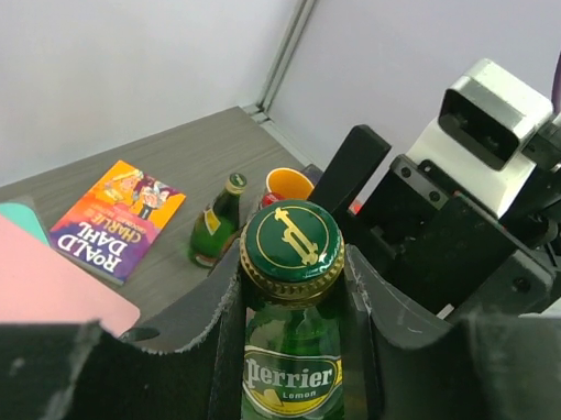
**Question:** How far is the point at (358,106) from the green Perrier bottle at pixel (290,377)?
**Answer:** 82.8 cm

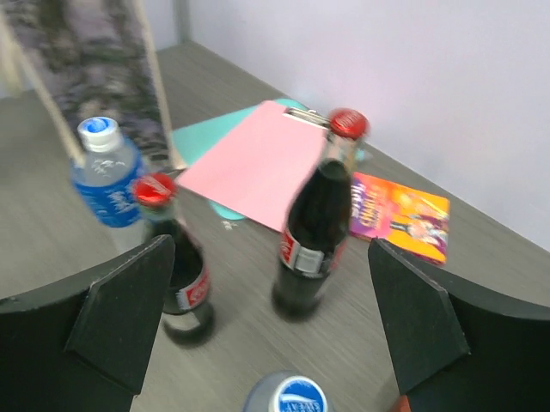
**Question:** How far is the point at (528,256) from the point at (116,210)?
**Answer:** 58.9 cm

